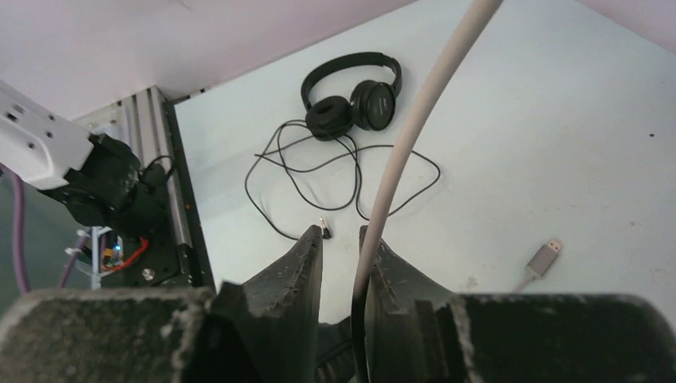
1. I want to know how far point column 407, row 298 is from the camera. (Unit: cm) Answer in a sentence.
The distance from the camera to point column 407, row 298 comes out to 7.3 cm.
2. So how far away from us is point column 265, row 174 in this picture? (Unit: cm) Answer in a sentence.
In this image, the depth of point column 265, row 174 is roughly 49.4 cm.
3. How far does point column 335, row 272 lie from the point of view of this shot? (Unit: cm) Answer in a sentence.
From where the picture was taken, point column 335, row 272 is about 39.9 cm away.
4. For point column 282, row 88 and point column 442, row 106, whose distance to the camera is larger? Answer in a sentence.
In this photo, of point column 282, row 88 and point column 442, row 106, the more distant one is point column 282, row 88.
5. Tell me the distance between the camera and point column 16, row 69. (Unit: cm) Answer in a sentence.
Point column 16, row 69 sits 55.1 cm from the camera.
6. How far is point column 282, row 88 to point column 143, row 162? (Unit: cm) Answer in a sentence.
The 3D distance between point column 282, row 88 and point column 143, row 162 comes to 25.6 cm.
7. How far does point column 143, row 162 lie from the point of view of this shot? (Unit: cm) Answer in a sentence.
Along the camera's viewing axis, point column 143, row 162 is 55.2 cm out.
